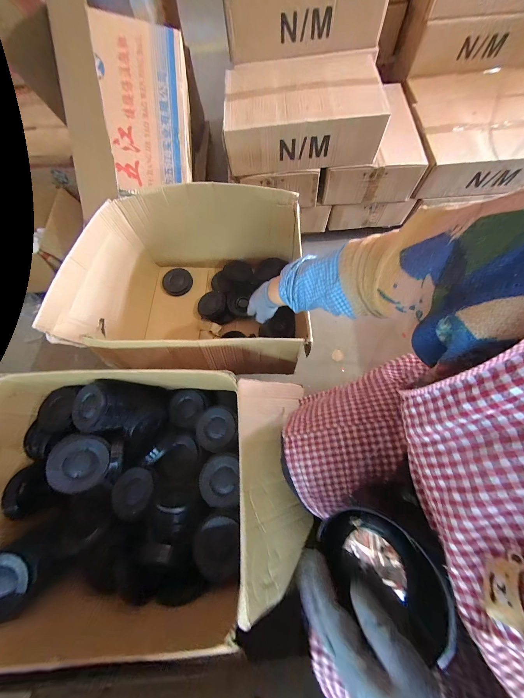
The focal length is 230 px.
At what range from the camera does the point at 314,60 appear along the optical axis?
3.431 ft

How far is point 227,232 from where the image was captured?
862 mm

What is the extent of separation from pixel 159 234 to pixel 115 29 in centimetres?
56.3

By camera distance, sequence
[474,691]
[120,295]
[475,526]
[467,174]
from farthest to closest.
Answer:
[467,174] → [120,295] → [474,691] → [475,526]

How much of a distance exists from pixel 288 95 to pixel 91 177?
83.4cm

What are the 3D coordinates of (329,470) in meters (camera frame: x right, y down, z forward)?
(0.099, 0.178, 0.338)

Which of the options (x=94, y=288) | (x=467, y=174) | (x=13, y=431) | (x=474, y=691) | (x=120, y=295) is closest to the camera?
(x=474, y=691)

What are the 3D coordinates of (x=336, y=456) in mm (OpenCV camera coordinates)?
(110, 159, 340)

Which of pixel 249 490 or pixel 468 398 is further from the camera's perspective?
pixel 249 490

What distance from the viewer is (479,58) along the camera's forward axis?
4.230ft

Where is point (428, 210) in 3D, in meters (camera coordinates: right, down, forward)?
(0.175, -0.146, 0.243)

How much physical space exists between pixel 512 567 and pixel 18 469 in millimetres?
933

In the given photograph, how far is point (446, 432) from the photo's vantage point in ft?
0.679

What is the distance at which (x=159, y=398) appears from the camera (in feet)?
2.225

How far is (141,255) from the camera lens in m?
0.860

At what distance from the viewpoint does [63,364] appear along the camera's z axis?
1476mm

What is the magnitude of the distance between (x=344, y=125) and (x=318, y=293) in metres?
0.995

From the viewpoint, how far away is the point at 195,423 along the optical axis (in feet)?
2.279

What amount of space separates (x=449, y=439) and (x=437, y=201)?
1.554 metres

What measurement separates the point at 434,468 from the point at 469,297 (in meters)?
0.157

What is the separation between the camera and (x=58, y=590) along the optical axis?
0.489m

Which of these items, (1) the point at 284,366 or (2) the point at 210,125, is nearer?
(1) the point at 284,366

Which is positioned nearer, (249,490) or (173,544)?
(249,490)
